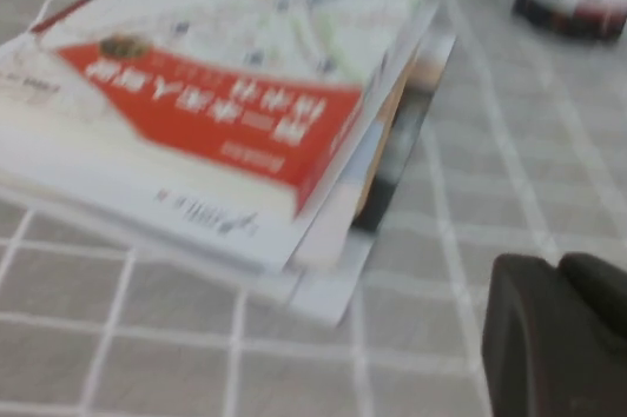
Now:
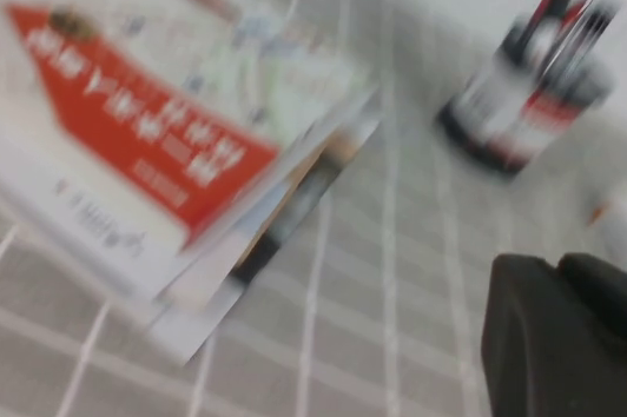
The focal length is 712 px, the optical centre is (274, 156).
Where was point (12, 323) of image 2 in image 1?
[158, 335]
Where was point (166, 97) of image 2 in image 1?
[232, 78]
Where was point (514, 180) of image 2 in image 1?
[619, 42]
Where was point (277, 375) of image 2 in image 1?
[436, 308]
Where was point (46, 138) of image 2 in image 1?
[131, 155]
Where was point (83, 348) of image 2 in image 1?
[231, 339]
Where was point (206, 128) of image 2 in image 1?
[281, 93]
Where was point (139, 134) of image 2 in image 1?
[217, 120]
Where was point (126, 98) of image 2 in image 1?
[194, 92]
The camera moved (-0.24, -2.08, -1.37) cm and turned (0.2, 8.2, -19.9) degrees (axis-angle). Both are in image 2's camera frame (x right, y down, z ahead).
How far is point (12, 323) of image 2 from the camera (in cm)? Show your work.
Same point in image 1: (158, 335)
Lens distortion: small
Corrected for the turn = (158, 335) rotated by (-0.2, -8.2, 19.9) degrees = (-6, 275)
Shift in y = 275 − 323 = -48 px
Pixels from centre = 275 − 156 = 119 px
Depth = (focal length × move down − pixels from centre × move ahead) ÷ shift = (712 × (-2.08) − 119 × (-1.37)) ÷ (-48) = (-1480.96 − (-163.03)) ÷ (-48) = -1317.93 ÷ (-48) = 27.5 cm
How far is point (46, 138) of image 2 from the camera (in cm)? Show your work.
Same point in image 1: (131, 155)
Lens distortion: small
Corrected for the turn = (131, 155) rotated by (-0.2, -8.2, 19.9) degrees = (32, 89)
Shift in y = 89 − 138 = -49 px
Pixels from centre = 89 − 156 = -67 px
Depth = (focal length × move down − pixels from centre × move ahead) ÷ shift = (712 × (-2.08) − (-67) × (-1.37)) ÷ (-49) = (-1480.96 − 91.79) ÷ (-49) = -1572.75 ÷ (-49) = 32.1 cm
